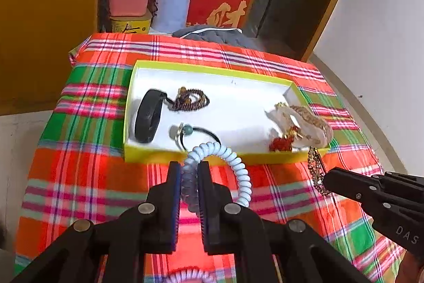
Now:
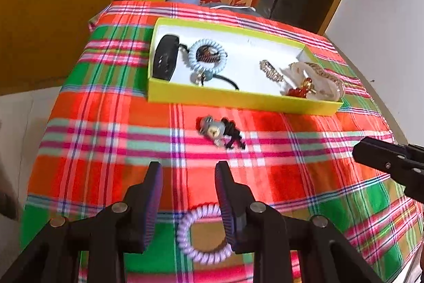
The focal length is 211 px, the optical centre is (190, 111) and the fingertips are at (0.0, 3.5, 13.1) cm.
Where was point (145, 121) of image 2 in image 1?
[122, 184]
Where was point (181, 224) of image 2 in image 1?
out of view
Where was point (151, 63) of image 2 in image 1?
[128, 119]
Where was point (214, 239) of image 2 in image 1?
out of view
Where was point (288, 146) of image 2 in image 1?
[270, 202]
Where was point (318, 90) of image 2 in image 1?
[305, 135]
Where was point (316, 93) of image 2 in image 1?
[302, 138]
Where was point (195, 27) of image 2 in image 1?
[176, 70]
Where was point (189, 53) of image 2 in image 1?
[168, 103]
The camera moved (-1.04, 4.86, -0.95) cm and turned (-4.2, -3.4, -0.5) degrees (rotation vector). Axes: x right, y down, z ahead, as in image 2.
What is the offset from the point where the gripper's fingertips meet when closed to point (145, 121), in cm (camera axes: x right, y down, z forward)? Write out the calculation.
Same point in image 1: (122, 184)
Lens distortion: too large to triangulate
Depth: about 21.4 cm
Right of the camera = (x - centre x) * depth / focal length = (145 - 190) * 21.4 / 211 = -4.6 cm
Down from the camera = (y - centre y) * depth / focal length = (121 - 111) * 21.4 / 211 = 1.0 cm
From the fingertips = (right, down, depth) - fingertips = (-4.6, 1.0, 21.4) - (0.0, 3.5, 13.1) = (-4.6, -2.5, 8.3) cm
Is that point where the fingertips would close? no
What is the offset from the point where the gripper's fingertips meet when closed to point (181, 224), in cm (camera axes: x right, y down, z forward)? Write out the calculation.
Same point in image 1: out of view, so can't triangulate
Depth: about 15.2 cm
Right of the camera: about -0.8 cm
Down from the camera: about 9.1 cm
From the fingertips = (right, down, depth) - fingertips = (-0.8, 9.1, 15.2) - (0.0, 3.5, 13.1) = (-0.8, 5.6, 2.1) cm
Is that point where the fingertips would close? no
